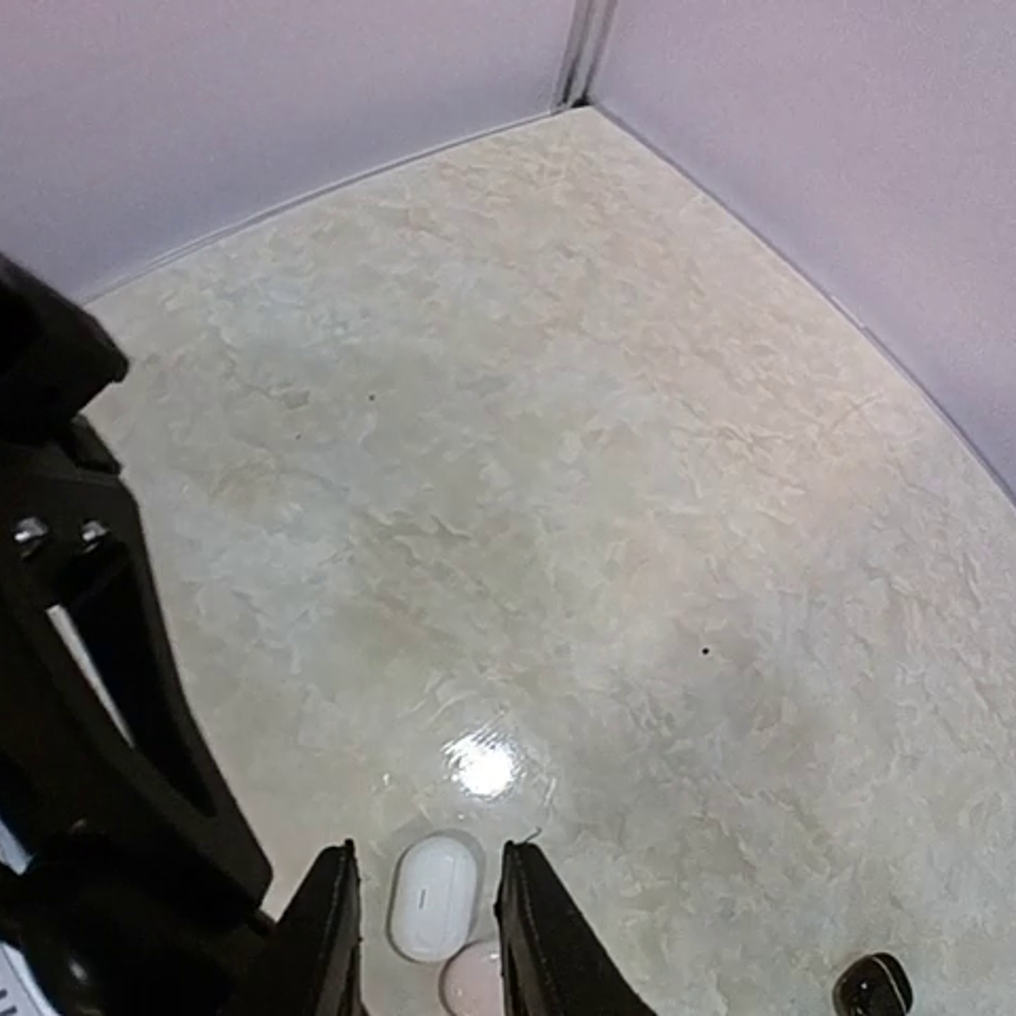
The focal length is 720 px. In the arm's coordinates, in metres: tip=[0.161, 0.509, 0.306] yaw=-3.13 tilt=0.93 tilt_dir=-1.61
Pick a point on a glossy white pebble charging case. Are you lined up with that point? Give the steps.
Glossy white pebble charging case: at (439, 868)
Spot straight below the gripper: (395, 866)
Offset right in the image ≈ 0.021 m
Offset up in the image ≈ -0.001 m
Image right, in the arm's axes = (cos(yaw), sin(yaw)) = (cos(-3.13), sin(-3.13)) = (-1.000, -0.012)
Image up, in the arm's axes = (-sin(yaw), cos(yaw)) = (0.012, -1.000)
Move = offset right × image right + offset up × image up = 0.021 × (-1.000, -0.012) + (-0.001) × (0.012, -1.000) = (-0.021, 0.001) m
Target = tip + move = (0.161, 0.509) + (-0.021, 0.001) = (0.140, 0.510) m
Distance to move = √((-0.021)² + 0.001²) = 0.021 m
Lined up (within 0.02 m)? 0.021 ≥ 0.02, so no
